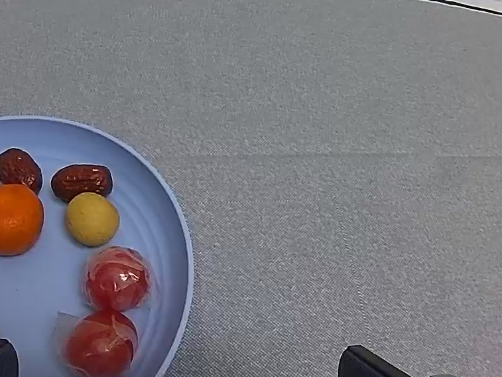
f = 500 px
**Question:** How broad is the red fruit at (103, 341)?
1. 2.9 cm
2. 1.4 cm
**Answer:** 1. 2.9 cm

